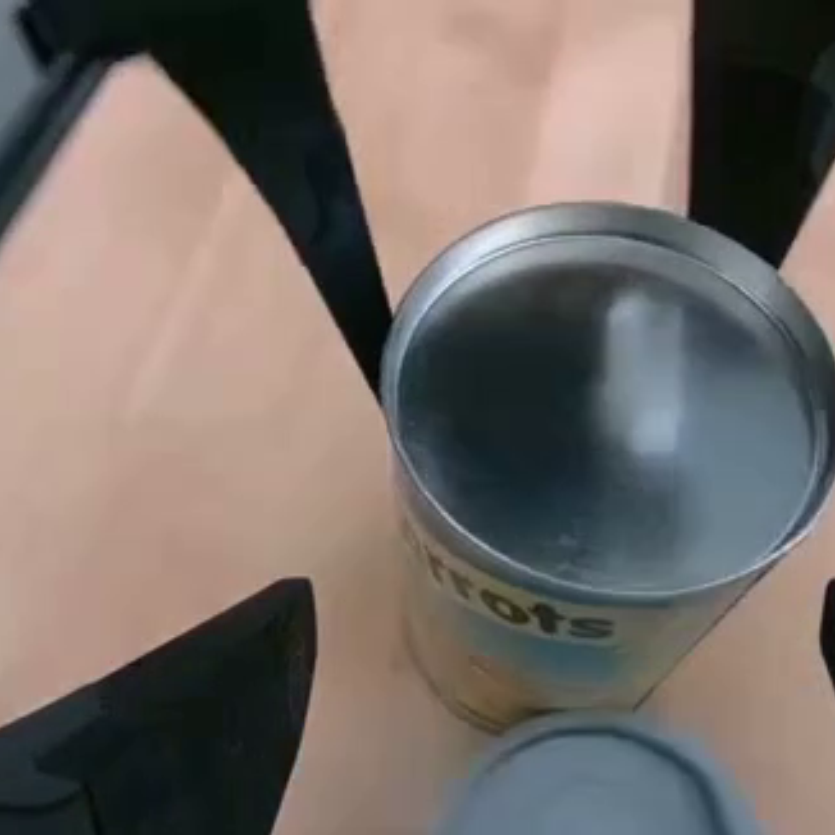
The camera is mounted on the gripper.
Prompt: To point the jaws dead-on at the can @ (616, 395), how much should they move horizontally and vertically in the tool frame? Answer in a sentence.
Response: Aligning the claw with the can @ (616, 395) in the gripper frame takes 5 mm right and 24 mm up.

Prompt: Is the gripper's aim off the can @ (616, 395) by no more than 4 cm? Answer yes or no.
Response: yes

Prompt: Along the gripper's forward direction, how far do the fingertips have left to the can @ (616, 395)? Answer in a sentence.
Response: Measured along the approach axis, the fingertips are short of the can @ (616, 395) by 17 mm.

